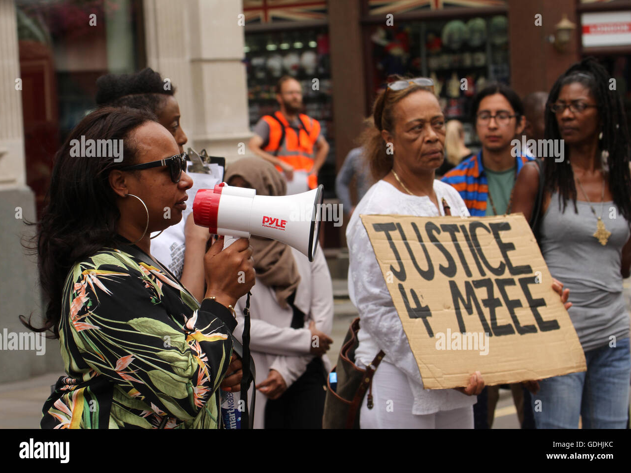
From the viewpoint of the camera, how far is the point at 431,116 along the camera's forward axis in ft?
10.8

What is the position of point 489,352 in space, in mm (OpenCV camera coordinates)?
(636, 423, 2890)

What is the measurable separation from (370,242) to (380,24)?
29.9 feet

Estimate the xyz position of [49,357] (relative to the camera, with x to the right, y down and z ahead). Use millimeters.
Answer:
(-2225, 1015, 6600)

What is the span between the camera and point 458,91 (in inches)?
466

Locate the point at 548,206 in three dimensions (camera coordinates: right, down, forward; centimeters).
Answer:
(111, -14, 376)

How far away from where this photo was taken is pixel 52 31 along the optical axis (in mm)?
7686

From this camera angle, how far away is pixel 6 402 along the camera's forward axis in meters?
5.68

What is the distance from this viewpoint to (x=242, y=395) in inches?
94.5

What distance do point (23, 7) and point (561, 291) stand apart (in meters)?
6.05

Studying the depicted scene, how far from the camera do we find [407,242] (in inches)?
116

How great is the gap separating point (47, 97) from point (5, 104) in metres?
1.04

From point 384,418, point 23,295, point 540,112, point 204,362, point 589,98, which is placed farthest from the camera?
point 23,295

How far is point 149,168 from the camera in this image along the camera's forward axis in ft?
7.02

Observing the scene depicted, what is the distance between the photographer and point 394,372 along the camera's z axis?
9.98 ft

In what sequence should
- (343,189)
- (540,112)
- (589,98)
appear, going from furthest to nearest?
(343,189) → (540,112) → (589,98)

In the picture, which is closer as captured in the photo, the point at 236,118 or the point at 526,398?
the point at 526,398

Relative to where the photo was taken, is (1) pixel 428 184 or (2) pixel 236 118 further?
(2) pixel 236 118

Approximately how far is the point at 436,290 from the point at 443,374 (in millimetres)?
318

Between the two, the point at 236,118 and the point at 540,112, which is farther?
the point at 236,118

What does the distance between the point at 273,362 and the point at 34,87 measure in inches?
194

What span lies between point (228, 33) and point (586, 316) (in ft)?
17.2

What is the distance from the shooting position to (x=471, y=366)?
284 centimetres
